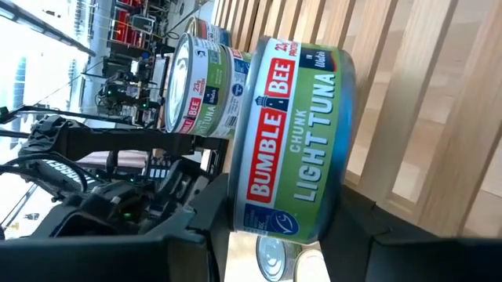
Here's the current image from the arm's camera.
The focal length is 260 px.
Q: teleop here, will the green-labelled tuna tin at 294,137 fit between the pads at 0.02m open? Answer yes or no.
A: No
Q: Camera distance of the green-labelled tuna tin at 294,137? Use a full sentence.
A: The green-labelled tuna tin at 294,137 is at a depth of 7.5cm.
